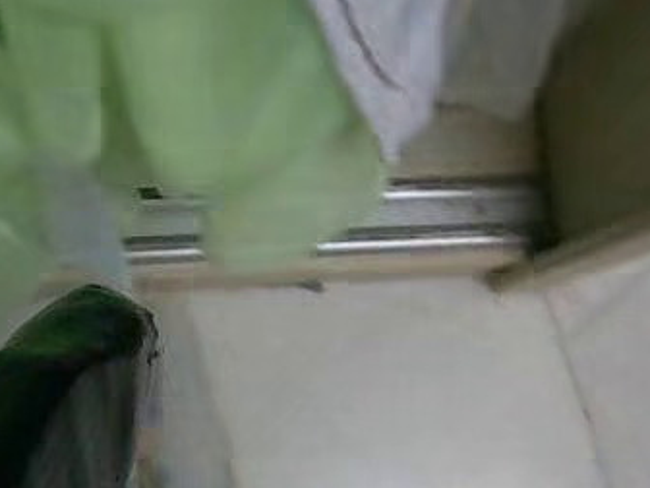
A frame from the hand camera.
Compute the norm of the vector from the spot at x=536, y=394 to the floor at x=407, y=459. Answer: 130 millimeters
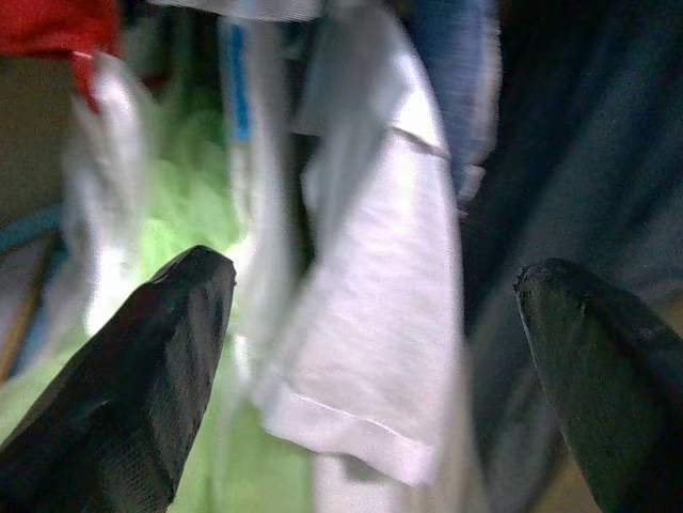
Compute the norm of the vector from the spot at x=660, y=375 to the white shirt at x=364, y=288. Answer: 172 millimeters
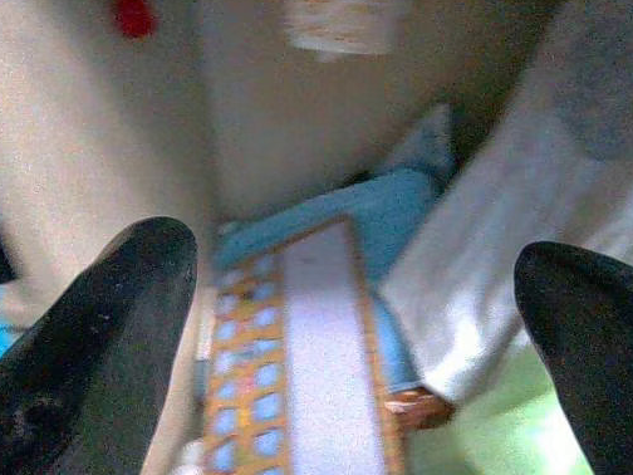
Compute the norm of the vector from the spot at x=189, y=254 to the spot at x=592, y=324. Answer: 69 millimeters
